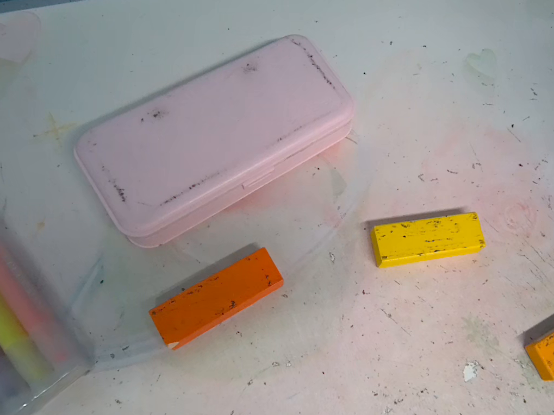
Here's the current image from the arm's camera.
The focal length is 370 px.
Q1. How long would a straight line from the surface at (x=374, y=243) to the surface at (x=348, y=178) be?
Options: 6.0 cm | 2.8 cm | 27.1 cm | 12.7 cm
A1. 6.0 cm

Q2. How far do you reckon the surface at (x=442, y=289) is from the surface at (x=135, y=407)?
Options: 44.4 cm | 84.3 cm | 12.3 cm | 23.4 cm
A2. 23.4 cm

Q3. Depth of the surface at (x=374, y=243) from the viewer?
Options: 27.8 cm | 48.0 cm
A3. 27.8 cm

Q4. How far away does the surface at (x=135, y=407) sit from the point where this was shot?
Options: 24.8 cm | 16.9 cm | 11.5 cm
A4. 24.8 cm

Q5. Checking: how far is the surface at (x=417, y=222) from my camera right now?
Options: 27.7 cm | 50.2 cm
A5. 27.7 cm

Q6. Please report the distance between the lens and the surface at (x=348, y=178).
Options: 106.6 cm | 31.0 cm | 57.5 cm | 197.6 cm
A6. 31.0 cm

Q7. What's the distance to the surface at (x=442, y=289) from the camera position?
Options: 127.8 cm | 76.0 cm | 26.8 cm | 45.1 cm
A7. 26.8 cm

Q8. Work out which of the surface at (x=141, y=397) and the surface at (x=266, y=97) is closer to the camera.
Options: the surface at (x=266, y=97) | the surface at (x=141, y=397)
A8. the surface at (x=141, y=397)

